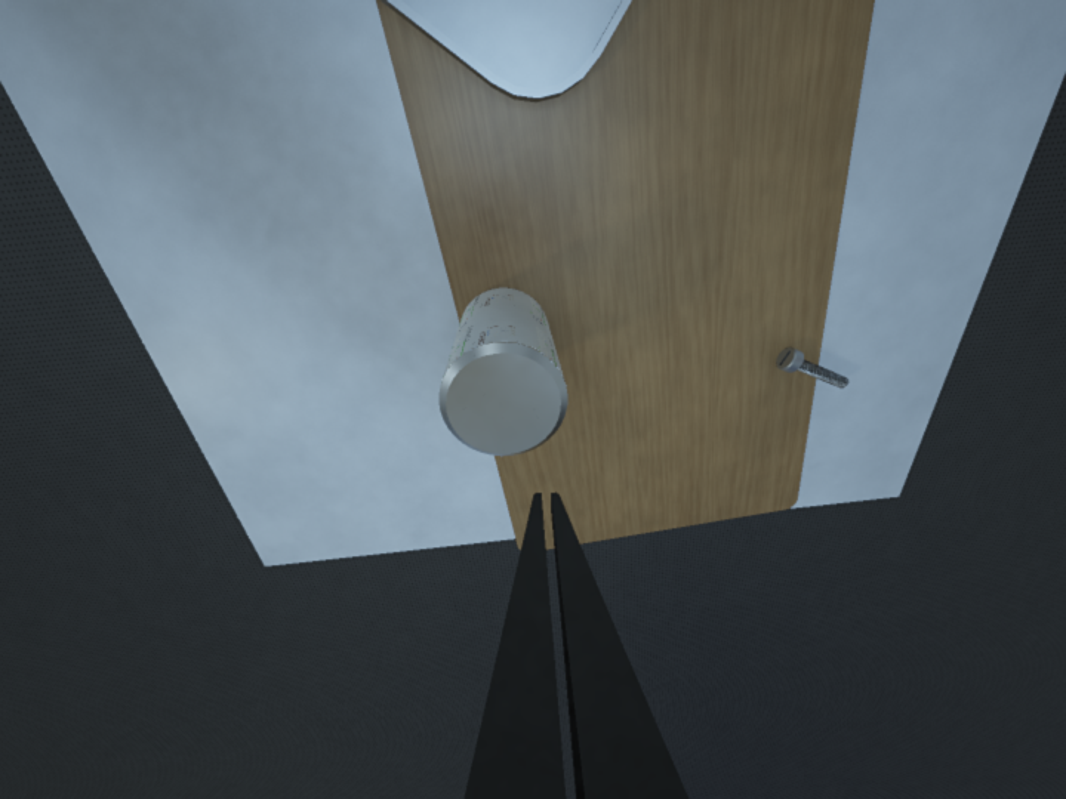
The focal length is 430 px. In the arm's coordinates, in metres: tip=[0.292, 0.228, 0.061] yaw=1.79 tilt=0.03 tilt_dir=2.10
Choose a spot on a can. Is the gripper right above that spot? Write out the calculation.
Can: at (504, 376)
Going straight down, the gripper lands at: (530, 373)
Gap right in the picture ≈ -0.013 m
Gap up in the picture ≈ -0.001 m
Picture right, in the arm's axes = (cos(yaw), sin(yaw)) = (cos(1.79), sin(1.79)) = (-0.217, 0.976)
Picture up, in the arm's axes = (-sin(yaw), cos(yaw)) = (-0.976, -0.217)
Move = gap right * picture right + gap up * picture up = -0.013 * (-0.217, 0.976) + (-0.001) * (-0.976, -0.217) = (0.004, -0.012) m
Goal = tip + move = (0.292, 0.228) + (0.004, -0.012) = (0.296, 0.216) m
Length of the move = sqrt(0.004^2 + (-0.012)^2) = 0.013 m
Lined up (within 0.02 m)? 0.013 < 0.02, so yes
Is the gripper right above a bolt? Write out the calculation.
Bolt: at (807, 367)
Going straight down, the gripper lands at: (530, 373)
Gap right in the picture ≈ 0.225 m
Gap up in the picture ≈ -0.049 m
Picture right, in the arm's axes = (cos(yaw), sin(yaw)) = (cos(1.79), sin(1.79)) = (-0.217, 0.976)
Picture up, in the arm's axes = (-sin(yaw), cos(yaw)) = (-0.976, -0.217)
Move = gap right * picture right + gap up * picture up = 0.225 * (-0.217, 0.976) + (-0.049) * (-0.976, -0.217) = (-0.001, 0.230) m
Goal = tip + move = (0.292, 0.228) + (-0.001, 0.230) = (0.291, 0.458) m
Length of the move = sqrt((-0.001)^2 + 0.230^2) = 0.230 m
Lined up (within 0.02 m)? 0.230 >= 0.02, so no
